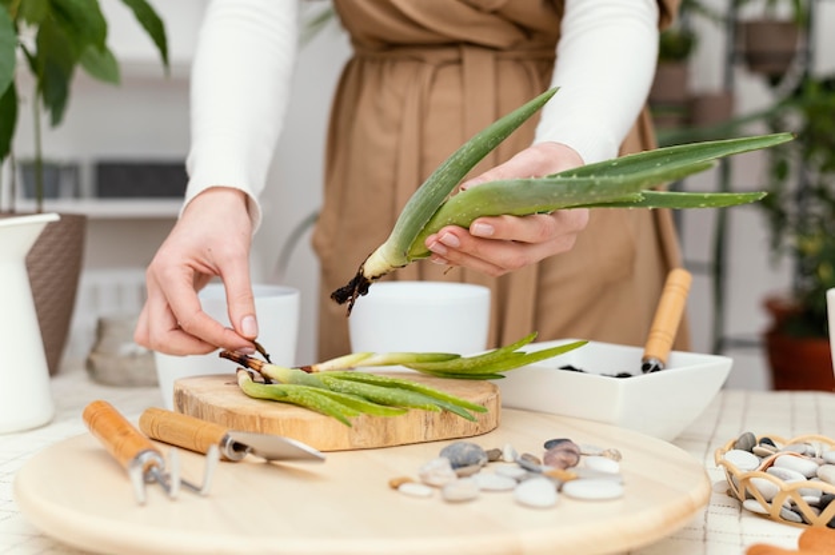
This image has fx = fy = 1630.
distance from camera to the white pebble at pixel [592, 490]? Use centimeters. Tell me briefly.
The camera is 123 centimeters from the white pebble at pixel [592, 490].
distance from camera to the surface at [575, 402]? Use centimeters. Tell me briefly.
The camera is 151 centimeters from the surface at [575, 402].
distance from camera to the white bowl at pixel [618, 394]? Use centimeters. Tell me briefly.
The camera is 148 centimeters from the white bowl at pixel [618, 394].
